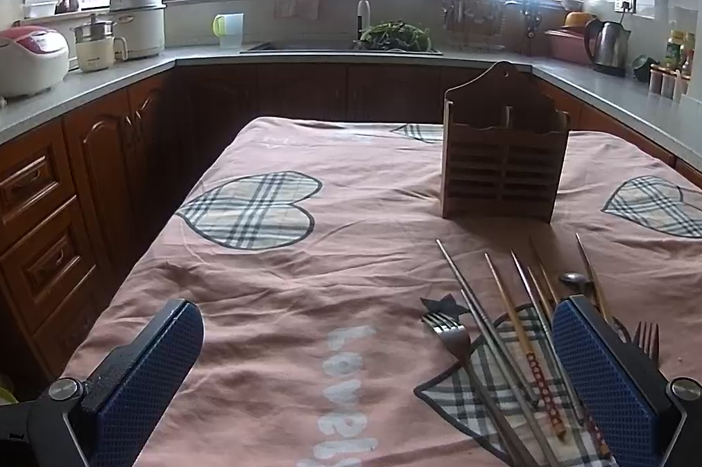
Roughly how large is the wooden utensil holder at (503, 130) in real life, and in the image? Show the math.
Physical span ≈ 19.0 cm
Opposite edges: (502, 216), (508, 63)
Span in the image = sqrt((508 - 502)^2 + (216 - 63)^2) = 153 px
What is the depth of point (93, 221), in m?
1.080
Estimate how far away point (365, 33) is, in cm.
180.1
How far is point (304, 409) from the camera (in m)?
0.250
